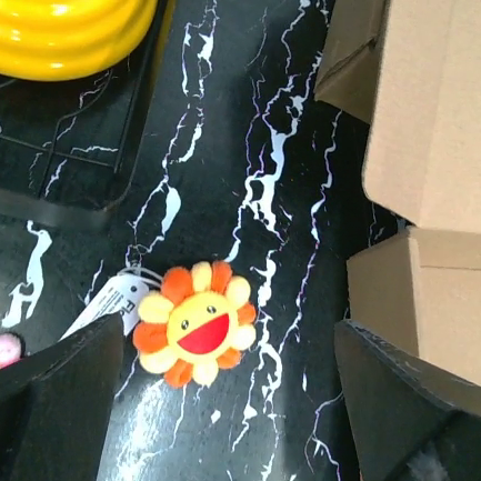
how far is the hand from the flower toy @ (194, 330) at the finger tips
(A) 4 cm
(B) 8 cm
B
Please estimate how far the box @ (478, 154) lies ahead of the gripper tips along its pointing axis.
(A) 11 cm
(B) 4 cm
(C) 6 cm
A
Please report the distance between the fingertips and the cardboard @ (348, 74).
(A) 4 cm
(B) 18 cm
(C) 2 cm
(D) 9 cm
B
How far should the hand move laterally to line up with the box @ (478, 154)?
(A) left by 12 cm
(B) right by 12 cm
B
